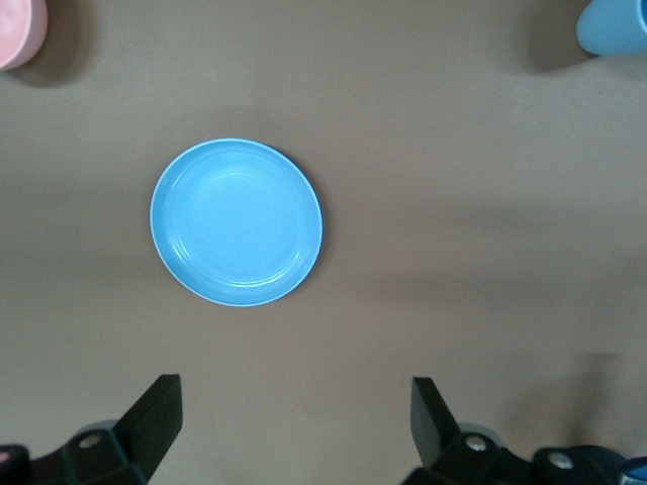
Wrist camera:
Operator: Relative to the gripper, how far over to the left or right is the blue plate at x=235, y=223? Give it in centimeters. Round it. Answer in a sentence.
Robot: The left/right displacement of the blue plate at x=235, y=223 relative to the tool tip is 9 centimeters left.
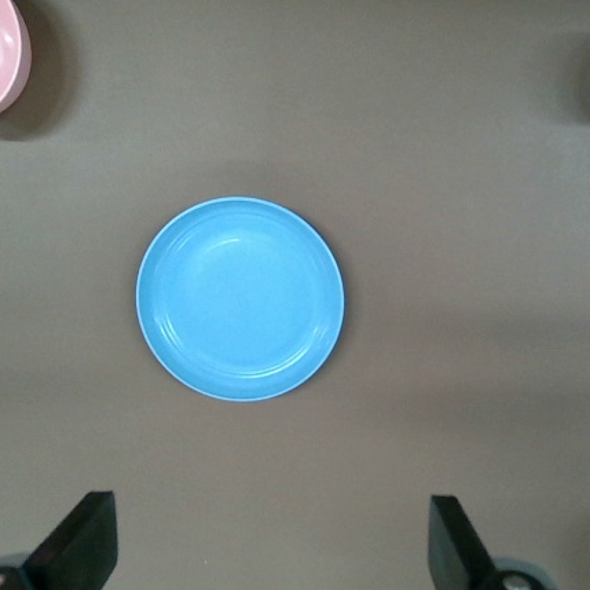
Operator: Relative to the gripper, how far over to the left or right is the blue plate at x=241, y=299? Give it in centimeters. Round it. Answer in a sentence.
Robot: The left/right displacement of the blue plate at x=241, y=299 relative to the tool tip is 6 centimeters left.
